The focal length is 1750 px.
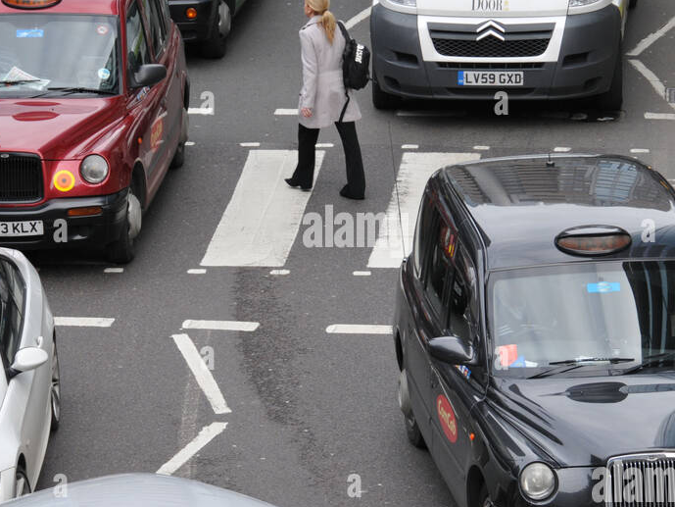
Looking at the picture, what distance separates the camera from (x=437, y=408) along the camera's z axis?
10272 mm

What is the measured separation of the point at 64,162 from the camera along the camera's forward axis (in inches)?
548

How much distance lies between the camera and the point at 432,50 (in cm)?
1682

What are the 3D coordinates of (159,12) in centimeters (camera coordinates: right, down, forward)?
(-164, -221, 1618)

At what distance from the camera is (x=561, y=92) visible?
16846mm

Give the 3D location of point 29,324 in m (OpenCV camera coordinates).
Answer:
(-1.95, 0.45, 11.12)

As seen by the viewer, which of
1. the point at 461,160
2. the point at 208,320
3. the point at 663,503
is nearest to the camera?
the point at 663,503

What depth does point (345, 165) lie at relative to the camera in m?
16.3

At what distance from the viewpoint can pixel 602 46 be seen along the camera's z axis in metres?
16.8

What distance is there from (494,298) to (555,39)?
7.15 metres

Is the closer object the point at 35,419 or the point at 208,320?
the point at 35,419

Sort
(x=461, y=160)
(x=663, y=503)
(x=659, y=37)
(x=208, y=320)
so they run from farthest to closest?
(x=659, y=37), (x=461, y=160), (x=208, y=320), (x=663, y=503)

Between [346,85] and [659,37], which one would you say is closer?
[346,85]

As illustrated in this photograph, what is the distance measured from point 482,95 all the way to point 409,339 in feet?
20.2

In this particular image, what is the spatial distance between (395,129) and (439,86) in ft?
2.49

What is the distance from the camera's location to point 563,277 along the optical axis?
32.8 ft

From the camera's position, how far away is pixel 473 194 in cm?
1086

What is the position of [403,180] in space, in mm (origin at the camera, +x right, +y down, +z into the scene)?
(601, -663, 16052)

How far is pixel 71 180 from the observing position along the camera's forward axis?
45.6 ft

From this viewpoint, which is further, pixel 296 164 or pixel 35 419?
pixel 296 164

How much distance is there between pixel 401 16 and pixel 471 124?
1350mm

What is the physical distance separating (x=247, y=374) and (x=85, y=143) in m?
2.75

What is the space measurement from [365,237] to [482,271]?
16.1 ft
